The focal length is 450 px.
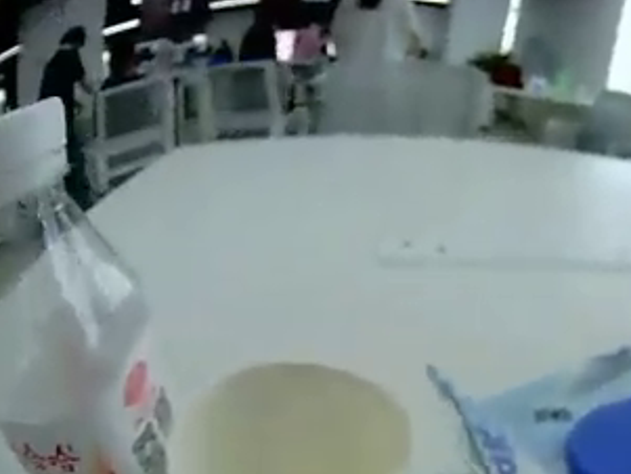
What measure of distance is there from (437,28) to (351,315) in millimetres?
5715

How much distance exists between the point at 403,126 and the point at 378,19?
144.9 centimetres

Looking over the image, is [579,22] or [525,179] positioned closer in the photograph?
[525,179]

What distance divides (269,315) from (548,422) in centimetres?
22.0

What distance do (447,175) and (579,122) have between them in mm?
2739

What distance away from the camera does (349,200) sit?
554mm

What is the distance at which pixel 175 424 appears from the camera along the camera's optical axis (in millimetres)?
126

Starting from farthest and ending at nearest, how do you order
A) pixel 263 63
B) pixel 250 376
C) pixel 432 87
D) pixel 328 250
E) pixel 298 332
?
pixel 263 63
pixel 432 87
pixel 328 250
pixel 298 332
pixel 250 376

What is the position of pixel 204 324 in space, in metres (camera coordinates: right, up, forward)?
(-0.086, -0.059, 0.327)

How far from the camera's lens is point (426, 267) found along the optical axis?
37.9cm

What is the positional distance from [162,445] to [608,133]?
10.549ft

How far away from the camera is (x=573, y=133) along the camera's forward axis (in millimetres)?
2724

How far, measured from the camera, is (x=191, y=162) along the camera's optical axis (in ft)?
2.756

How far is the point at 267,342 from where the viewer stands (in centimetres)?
29.6

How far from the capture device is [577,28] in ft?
13.640

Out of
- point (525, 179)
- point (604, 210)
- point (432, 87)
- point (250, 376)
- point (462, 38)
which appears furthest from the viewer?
point (462, 38)

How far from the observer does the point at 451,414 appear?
0.715 ft

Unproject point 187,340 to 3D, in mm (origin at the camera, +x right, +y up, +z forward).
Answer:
(-96, -67, 310)

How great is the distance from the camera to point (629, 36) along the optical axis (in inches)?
126.11

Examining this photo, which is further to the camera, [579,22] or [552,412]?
[579,22]

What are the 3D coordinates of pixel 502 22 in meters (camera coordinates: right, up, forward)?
(1.992, 2.825, 4.855)

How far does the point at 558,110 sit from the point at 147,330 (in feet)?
11.319

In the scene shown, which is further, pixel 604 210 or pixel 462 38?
pixel 462 38
